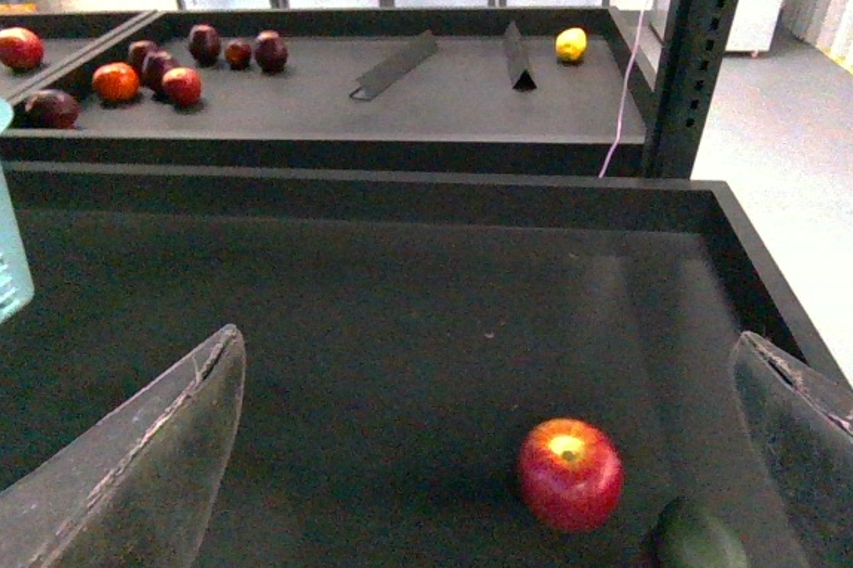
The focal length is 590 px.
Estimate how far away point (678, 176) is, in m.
0.803
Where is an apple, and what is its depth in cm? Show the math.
Pixel: (571, 473)
Edges: (519, 475), (623, 475)
Size in pixels = 623 − 519 = 104 px
True size ≈ 7.9 cm
Distance = focal length × true size / size in pixels = 590 × 7.9 / 104 = 44.8 cm
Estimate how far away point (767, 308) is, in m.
0.615
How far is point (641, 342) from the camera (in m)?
0.645
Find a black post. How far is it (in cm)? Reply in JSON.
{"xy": [714, 3], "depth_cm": 65.4}
